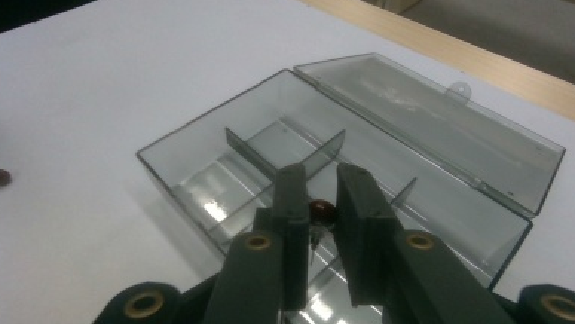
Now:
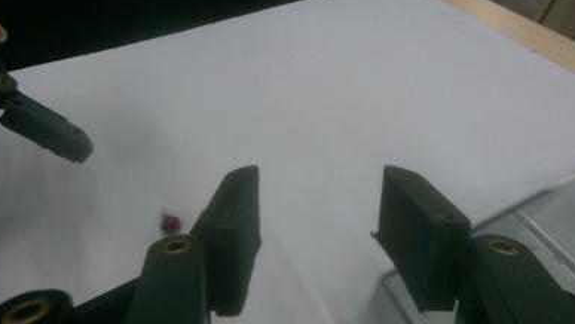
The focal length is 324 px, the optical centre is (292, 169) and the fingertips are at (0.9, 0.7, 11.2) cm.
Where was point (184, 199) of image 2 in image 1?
[13, 159]
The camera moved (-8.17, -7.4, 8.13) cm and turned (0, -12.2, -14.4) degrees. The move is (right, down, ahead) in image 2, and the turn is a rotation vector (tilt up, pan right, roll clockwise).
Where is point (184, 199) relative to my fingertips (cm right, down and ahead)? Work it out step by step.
In image 1: (13, 159)
Lens distortion: small
Corrected for the turn = (13, 159) rotated by (0, 12.2, 14.4) degrees = (124, 109)
Shift in y = 109 - 199 = -90 px
Pixels from centre = 109 - 169 = -60 px
Depth = (focal length × move down - pixels from centre × move ahead) / shift = (324 × (-7.4) - (-60) × 8.13) / (-90) = (-2397.6 - (-487.8)) / (-90) = -1909.8 / (-90) = 21.2 cm
Right of the camera = (x - centre x) × depth / focal length = (184 - 292) × 21.2 / 324 = -7.1 cm
Down from the camera = (y - centre y) × depth / focal length = (199 - 169) × 21.2 / 324 = 2.0 cm
From the fingertips = (right, down, depth) - fingertips = (-7.1, 2.0, 21.2) - (0.9, 0.7, 11.2) = (-8.0, 1.3, 10.0) cm
Between the fingers? no
